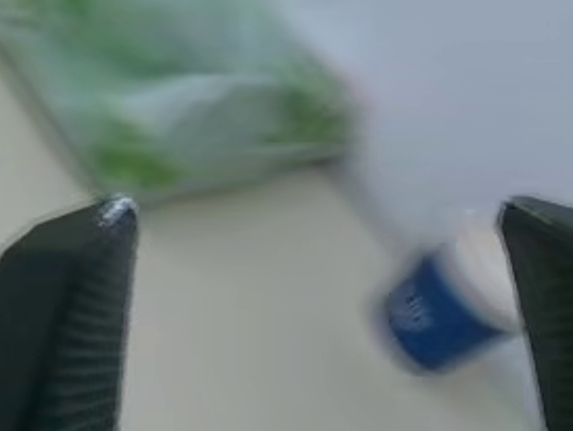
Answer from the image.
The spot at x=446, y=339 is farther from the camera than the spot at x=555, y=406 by 40 centimeters.
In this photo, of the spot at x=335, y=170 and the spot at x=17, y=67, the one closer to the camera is the spot at x=17, y=67.
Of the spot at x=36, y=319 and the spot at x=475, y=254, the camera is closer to the spot at x=36, y=319.
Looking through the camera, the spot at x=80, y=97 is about 41 centimeters away.
